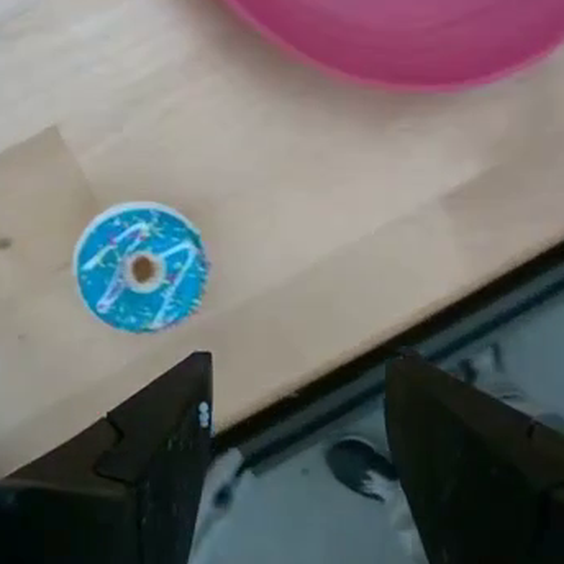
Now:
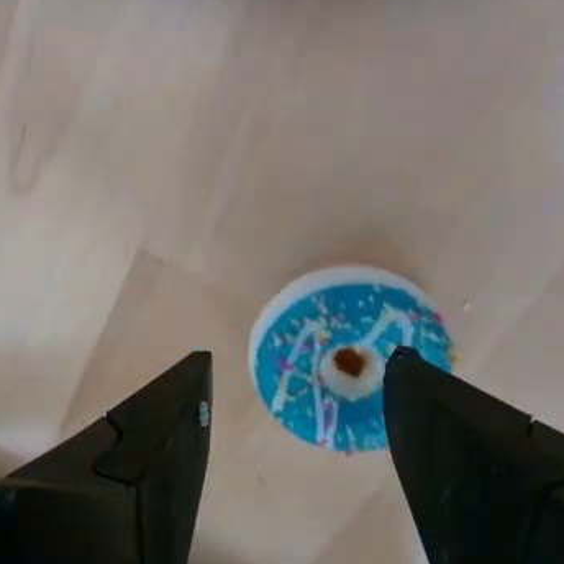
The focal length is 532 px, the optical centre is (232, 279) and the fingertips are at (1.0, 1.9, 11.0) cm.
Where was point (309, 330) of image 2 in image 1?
[138, 226]
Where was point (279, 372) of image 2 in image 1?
[104, 244]
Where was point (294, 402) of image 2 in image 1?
[102, 268]
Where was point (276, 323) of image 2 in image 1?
[122, 212]
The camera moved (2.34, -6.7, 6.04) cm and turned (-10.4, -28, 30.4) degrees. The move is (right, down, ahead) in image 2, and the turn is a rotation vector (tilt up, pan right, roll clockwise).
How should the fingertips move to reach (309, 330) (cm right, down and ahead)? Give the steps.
Match in image 1: (138, 226)
Lens distortion: small
With the camera's turn undone = (138, 226) rotated by (10.4, 28, -30.4) degrees = (351, 114)
Shift in y = 114 - 330 = -216 px
Pixels from centre = 114 - 279 = -165 px
Depth = (focal length × move down - pixels from centre × move ahead) / shift = (532 × (-6.7) - (-165) × 6.04) / (-216) = (-3564.4 - (-996.6)) / (-216) = -2567.8 / (-216) = 11.9 cm
Right of the camera = (x - centre x) × depth / focal length = (309 - 232) × 11.9 / 532 = 1.7 cm
Down from the camera = (y - centre y) × depth / focal length = (330 - 279) × 11.9 / 532 = 1.1 cm
From the fingertips = (right, down, depth) - fingertips = (1.7, 1.1, 11.9) - (1.0, 1.9, 11.0) = (0.7, -0.8, 0.9) cm
Would the fingertips close on that exact spot? maybe
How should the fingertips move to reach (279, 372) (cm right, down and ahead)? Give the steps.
Match in image 1: (104, 244)
Lens distortion: small
With the camera's turn undone = (104, 244) rotated by (10.4, 28, -30.4) degrees = (331, 150)
Shift in y = 150 - 372 = -222 px
Pixels from centre = 150 - 279 = -129 px
Depth = (focal length × move down - pixels from centre × move ahead) / shift = (532 × (-6.7) - (-129) × 6.04) / (-222) = (-3564.4 - (-779.16)) / (-222) = -2785.24 / (-222) = 12.5 cm
Right of the camera = (x - centre x) × depth / focal length = (279 - 232) × 12.5 / 532 = 1.1 cm
Down from the camera = (y - centre y) × depth / focal length = (372 - 279) × 12.5 / 532 = 2.2 cm
From the fingertips = (right, down, depth) - fingertips = (1.1, 2.2, 12.5) - (1.0, 1.9, 11.0) = (0.1, 0.3, 1.5) cm
Would the fingertips close on that exact spot? maybe
